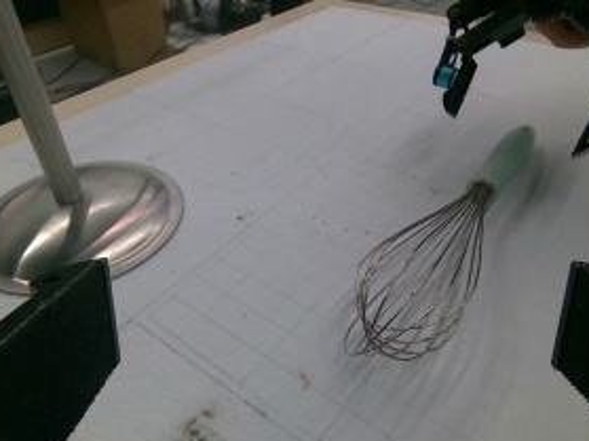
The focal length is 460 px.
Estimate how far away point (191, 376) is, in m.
0.231
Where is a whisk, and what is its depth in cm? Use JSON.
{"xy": [419, 271], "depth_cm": 28.3}
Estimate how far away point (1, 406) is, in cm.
5.9
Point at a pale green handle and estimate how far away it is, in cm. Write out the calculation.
Pixel: (507, 159)
Endpoints: (495, 146), (518, 170)
Apparent span = √((518 − 495)² + (170 − 146)²) = 33 px
Physical span ≈ 2.6 cm
Distance = focal length × physical span / apparent span = 460 × 2.6 / 33 = 36.2 cm
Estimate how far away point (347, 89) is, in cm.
48.7
